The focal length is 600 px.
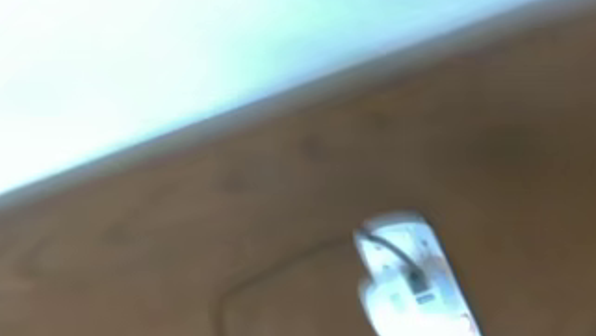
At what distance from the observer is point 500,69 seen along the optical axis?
649 mm

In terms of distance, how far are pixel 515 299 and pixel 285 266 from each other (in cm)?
20.9

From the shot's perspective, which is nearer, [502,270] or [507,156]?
[502,270]

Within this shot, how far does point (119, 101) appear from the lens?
2.088ft

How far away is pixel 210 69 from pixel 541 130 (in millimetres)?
336

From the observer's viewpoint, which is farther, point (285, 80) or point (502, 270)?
point (285, 80)

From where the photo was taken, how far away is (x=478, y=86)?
0.64m

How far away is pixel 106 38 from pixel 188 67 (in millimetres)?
91

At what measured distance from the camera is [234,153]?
0.66 metres

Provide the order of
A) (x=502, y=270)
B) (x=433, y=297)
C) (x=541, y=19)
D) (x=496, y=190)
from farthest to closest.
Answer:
(x=541, y=19) > (x=496, y=190) > (x=502, y=270) > (x=433, y=297)

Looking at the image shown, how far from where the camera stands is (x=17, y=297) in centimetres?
61.8

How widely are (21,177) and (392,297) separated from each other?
0.46 meters

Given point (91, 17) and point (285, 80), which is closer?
point (91, 17)

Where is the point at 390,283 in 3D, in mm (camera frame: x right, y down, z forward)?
(76, 95, 497)

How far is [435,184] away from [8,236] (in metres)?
0.47

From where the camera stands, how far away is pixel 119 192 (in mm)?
663

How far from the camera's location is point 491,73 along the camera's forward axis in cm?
64.9

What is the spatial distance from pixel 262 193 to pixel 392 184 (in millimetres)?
132

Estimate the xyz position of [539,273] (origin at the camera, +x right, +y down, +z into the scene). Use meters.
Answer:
(0.211, 0.093, 0.534)

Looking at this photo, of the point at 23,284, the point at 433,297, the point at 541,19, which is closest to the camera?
the point at 433,297

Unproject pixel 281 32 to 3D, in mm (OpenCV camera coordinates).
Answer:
(-18, -137, 624)

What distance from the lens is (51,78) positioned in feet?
1.92

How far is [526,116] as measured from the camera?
615 millimetres
